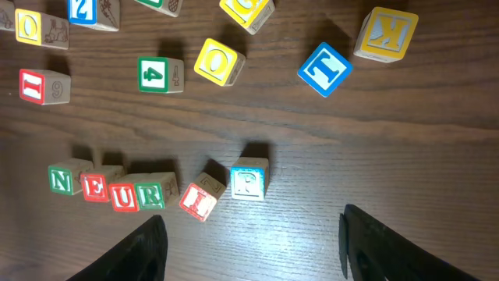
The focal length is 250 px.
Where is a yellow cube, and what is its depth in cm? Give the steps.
Location: (219, 65)
Edge pixels: (211, 80), (227, 47)
Apparent size = sqrt((227 - 211)**2 + (80 - 47)**2) = 37 px
Actual size ~ 3.0 cm
Distance from the camera = focal length * actual size / apparent size = 250 * 3.0 / 37 = 20.3 cm
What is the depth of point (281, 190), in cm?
24.8
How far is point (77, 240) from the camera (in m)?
0.325
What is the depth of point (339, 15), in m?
0.206
